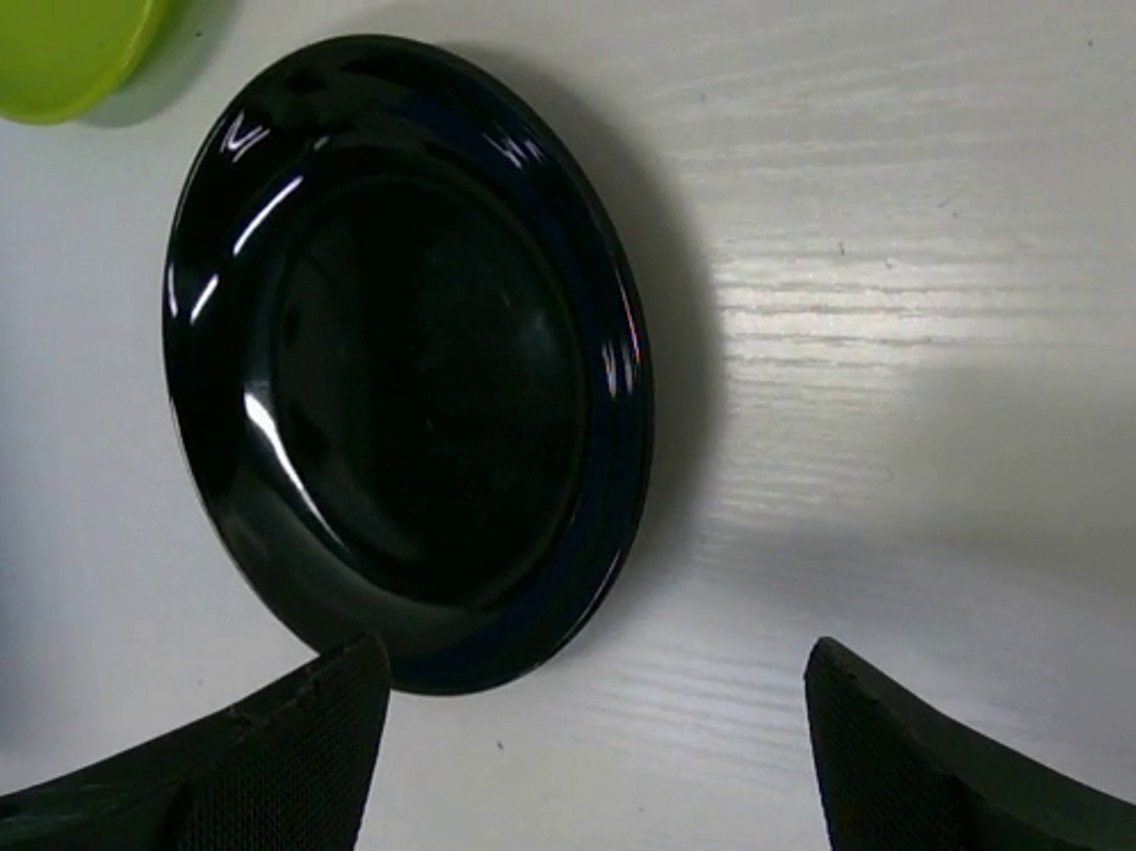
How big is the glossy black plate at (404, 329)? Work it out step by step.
Actual size ≈ 14.4 cm
Opposite edges: (321, 45), (495, 683)
Size in pixels = √((495 − 321)² + (683 − 45)²) = 661 px
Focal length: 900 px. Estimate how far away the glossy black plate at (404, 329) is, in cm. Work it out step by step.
Distance = focal length × actual size ÷ size in pixels = 900 × 14.4 ÷ 661 = 19.6 cm
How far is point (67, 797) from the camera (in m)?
0.081
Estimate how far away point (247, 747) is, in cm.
9.5
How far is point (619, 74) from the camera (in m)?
0.177
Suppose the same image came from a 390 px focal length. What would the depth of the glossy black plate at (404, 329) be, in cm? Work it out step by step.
Distance = focal length × actual size ÷ size in pixels = 390 × 14.4 ÷ 661 = 8.5 cm
